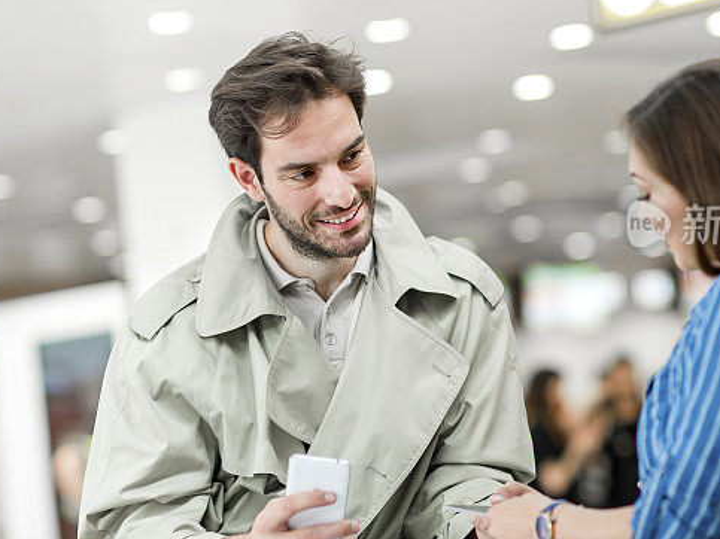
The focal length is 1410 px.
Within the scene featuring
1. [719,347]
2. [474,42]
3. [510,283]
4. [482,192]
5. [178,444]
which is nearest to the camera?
[719,347]

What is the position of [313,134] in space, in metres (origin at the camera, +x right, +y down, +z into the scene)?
(-0.07, -0.22, 2.25)

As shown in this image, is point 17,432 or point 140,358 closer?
point 140,358

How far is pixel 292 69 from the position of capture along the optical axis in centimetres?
224

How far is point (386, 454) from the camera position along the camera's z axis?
7.28ft

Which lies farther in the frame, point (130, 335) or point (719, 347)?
point (130, 335)

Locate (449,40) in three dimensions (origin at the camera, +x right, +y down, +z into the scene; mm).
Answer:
(516, -1319, 8094)

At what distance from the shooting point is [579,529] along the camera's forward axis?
1.81m

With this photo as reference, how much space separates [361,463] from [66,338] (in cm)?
678

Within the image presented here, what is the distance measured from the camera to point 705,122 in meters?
1.84

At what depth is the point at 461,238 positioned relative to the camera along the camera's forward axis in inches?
697

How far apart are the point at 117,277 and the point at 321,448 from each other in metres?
16.7

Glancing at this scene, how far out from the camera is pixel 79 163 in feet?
35.4

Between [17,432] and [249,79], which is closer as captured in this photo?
[249,79]

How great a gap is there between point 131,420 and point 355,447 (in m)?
0.36

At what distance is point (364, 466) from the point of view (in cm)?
221

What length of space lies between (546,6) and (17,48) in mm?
2785

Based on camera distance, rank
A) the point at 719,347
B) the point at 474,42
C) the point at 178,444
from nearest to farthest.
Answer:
the point at 719,347 → the point at 178,444 → the point at 474,42

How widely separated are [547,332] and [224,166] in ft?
42.8

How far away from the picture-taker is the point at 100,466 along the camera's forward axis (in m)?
2.26

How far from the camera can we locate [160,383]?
7.30 ft

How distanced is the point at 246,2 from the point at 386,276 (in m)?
4.75

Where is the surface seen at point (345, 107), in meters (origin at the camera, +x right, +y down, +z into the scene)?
(-0.02, -0.26, 2.28)
